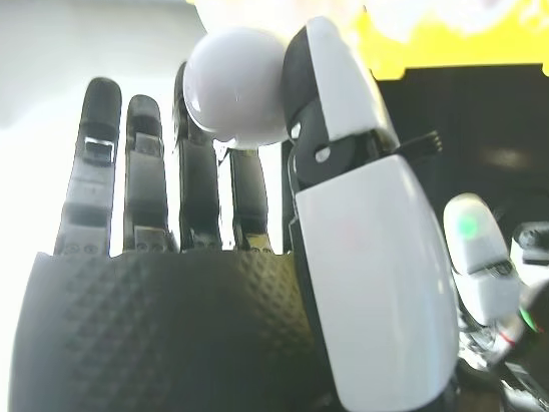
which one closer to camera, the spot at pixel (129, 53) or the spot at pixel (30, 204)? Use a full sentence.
Of the spot at pixel (129, 53) and the spot at pixel (30, 204), the lower depth value goes to the spot at pixel (30, 204).
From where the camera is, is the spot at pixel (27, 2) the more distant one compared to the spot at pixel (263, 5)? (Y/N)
Y
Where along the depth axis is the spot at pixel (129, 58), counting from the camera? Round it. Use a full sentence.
In this image, the depth of the spot at pixel (129, 58) is roughly 34 cm.
